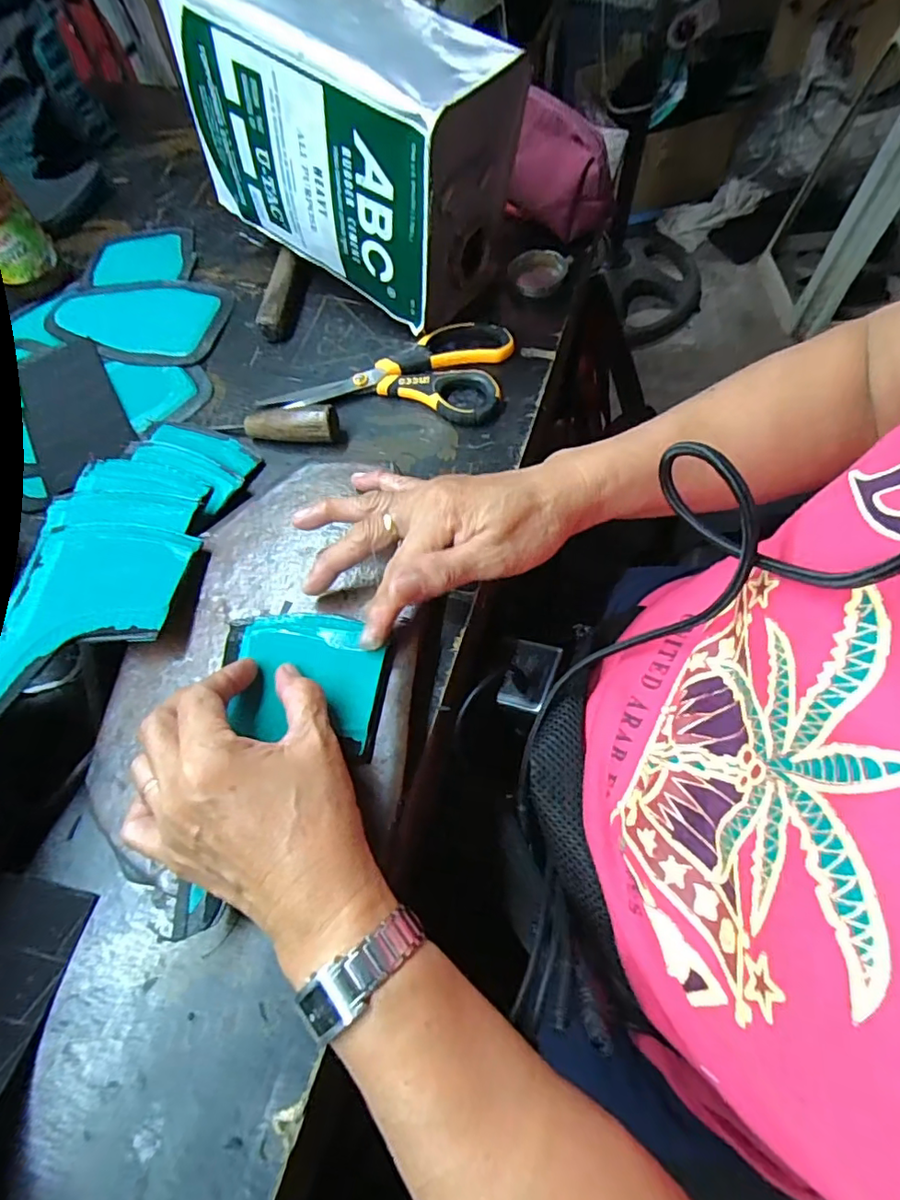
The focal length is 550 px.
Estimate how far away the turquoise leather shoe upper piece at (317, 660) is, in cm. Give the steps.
Opposite edges: (237, 657), (380, 683)
True size across the view ≈ 8.1 cm
Apparent size = √((380 − 237)² + (683 − 657)²) = 145 px
Depth = focal length × true size / apparent size = 550 × 8.1 / 145 = 30.7 cm
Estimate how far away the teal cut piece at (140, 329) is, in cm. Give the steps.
Opposite edges: (47, 323), (227, 323)
True size across the view ≈ 16.1 cm
Apparent size = 227 − 47 = 180 px
Depth = focal length × true size / apparent size = 550 × 16.1 / 180 = 49.2 cm
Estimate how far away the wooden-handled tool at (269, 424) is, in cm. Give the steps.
Opposite edges: (213, 428), (339, 427)
True size across the view ≈ 9.4 cm
Apparent size = √((339 − 213)² + (428 − 427)²) = 126 px
Depth = focal length × true size / apparent size = 550 × 9.4 / 126 = 41.0 cm
